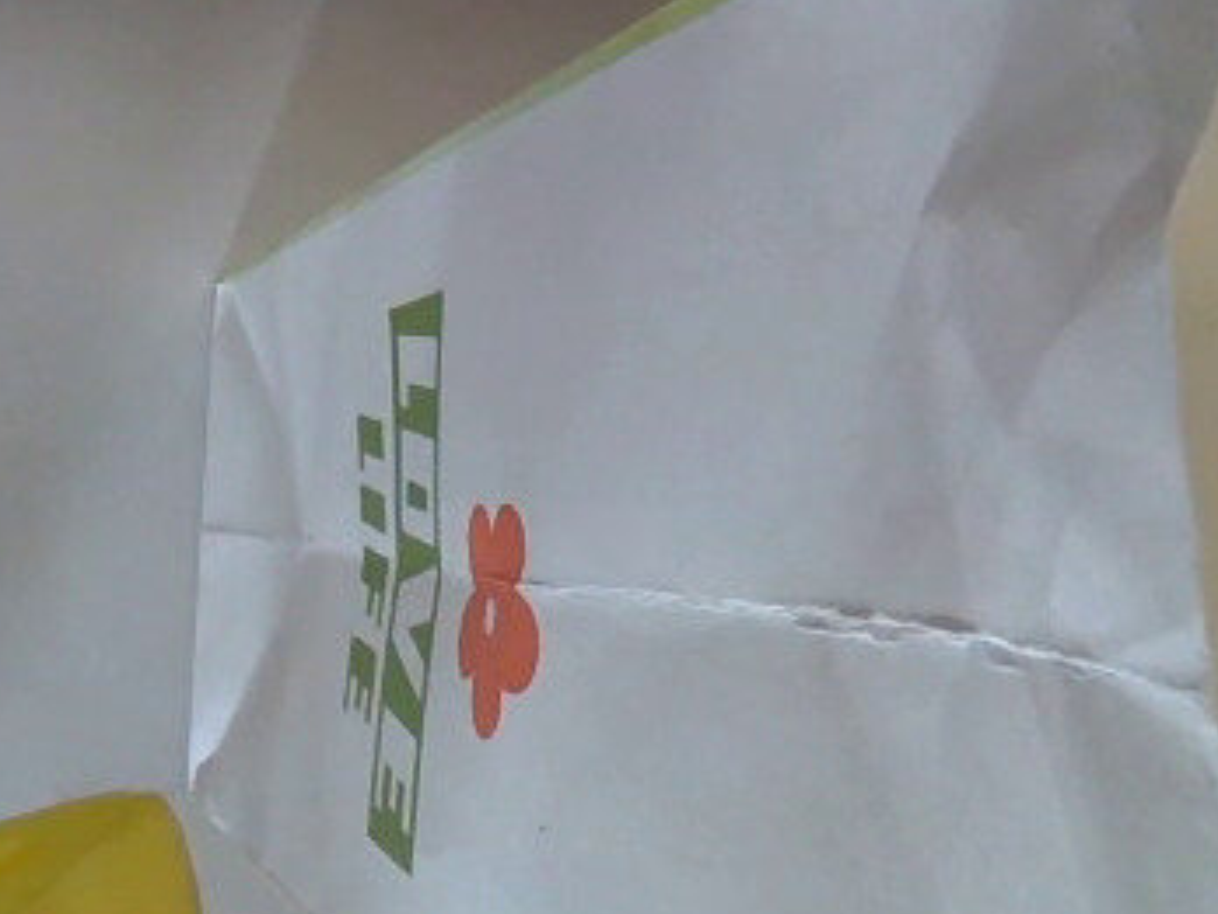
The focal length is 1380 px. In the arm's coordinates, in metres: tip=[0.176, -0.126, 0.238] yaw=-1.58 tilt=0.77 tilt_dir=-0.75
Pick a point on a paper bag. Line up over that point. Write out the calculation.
Paper bag: at (768, 562)
Spot straight below the gripper: (753, 861)
Offset right in the picture ≈ 0.010 m
Offset up in the picture ≈ 0.019 m
Picture right, in the arm's axes = (cos(yaw), sin(yaw)) = (cos(-1.58), sin(-1.58)) = (-0.009, -1.000)
Picture up, in the arm's axes = (-sin(yaw), cos(yaw)) = (1.000, -0.009)
Move = offset right * picture right + offset up * picture up = 0.010 * (-0.009, -1.000) + 0.019 * (1.000, -0.009) = (0.019, -0.010) m
New position = tip + move = (0.176, -0.126) + (0.019, -0.010) = (0.195, -0.136) m
Length of the move = sqrt(0.019^2 + (-0.010)^2) = 0.021 m
Lined up before moving (within 0.02 m)? 0.021 >= 0.02, so no
